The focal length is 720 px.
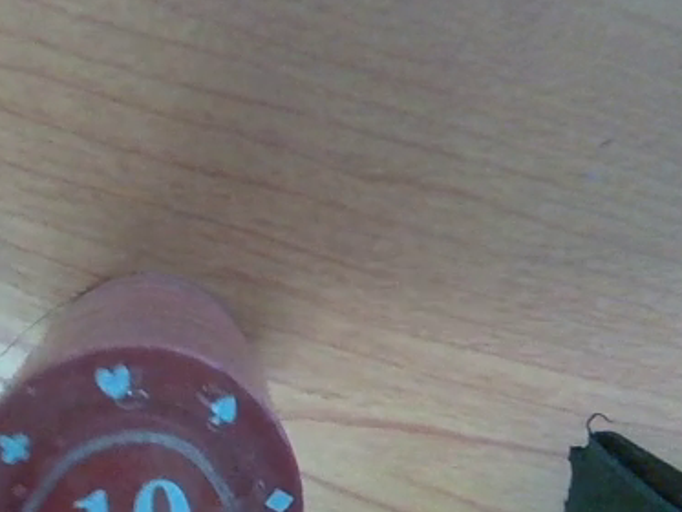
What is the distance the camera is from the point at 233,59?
0.413 feet

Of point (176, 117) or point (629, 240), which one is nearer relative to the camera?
point (176, 117)

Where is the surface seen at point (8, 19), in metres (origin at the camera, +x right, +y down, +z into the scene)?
(-0.058, -0.041, 0.117)

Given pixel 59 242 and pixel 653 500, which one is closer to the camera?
pixel 653 500

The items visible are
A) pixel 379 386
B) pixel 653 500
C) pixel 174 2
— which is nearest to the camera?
pixel 653 500

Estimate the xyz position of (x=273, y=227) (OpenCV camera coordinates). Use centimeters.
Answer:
(-1.3, -0.5, 13.3)

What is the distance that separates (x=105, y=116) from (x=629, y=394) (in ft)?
0.384

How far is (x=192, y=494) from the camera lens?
78mm

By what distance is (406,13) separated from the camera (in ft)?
0.430

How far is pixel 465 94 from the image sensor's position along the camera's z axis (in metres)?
0.136

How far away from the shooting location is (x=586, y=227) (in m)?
0.146

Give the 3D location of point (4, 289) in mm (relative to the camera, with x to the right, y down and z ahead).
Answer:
(-61, 6, 124)

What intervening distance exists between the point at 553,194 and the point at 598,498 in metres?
0.078

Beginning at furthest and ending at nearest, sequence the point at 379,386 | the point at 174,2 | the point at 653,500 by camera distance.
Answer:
1. the point at 379,386
2. the point at 174,2
3. the point at 653,500

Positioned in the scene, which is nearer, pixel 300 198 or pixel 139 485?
pixel 139 485

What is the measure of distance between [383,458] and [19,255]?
8.0cm

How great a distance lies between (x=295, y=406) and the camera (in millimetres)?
139

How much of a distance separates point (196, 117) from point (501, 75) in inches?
2.27

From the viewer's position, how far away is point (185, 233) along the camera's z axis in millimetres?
129

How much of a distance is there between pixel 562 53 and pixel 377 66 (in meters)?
0.036

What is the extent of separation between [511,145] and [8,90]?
0.093m

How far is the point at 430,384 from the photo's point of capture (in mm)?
145

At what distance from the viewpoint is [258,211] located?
0.132 metres
